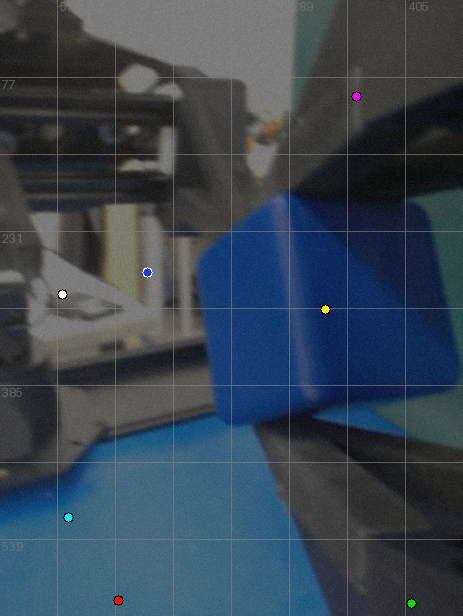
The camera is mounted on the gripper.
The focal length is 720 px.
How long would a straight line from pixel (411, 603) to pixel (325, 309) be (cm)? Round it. 6
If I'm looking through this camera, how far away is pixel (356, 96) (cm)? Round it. 10
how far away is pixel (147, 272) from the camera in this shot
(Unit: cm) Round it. 208
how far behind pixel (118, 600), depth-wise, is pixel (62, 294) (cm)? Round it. 65
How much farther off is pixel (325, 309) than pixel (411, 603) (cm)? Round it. 5
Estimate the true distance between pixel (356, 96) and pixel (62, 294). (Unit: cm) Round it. 105
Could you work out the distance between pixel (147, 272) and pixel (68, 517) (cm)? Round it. 157
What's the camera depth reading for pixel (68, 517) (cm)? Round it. 54
